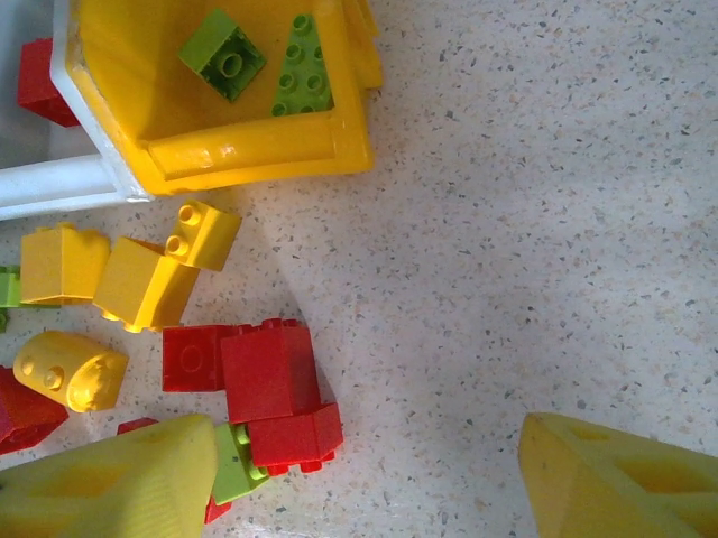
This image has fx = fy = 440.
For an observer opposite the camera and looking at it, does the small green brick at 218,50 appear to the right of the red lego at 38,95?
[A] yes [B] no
B

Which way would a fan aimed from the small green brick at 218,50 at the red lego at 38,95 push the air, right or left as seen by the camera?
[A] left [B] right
A

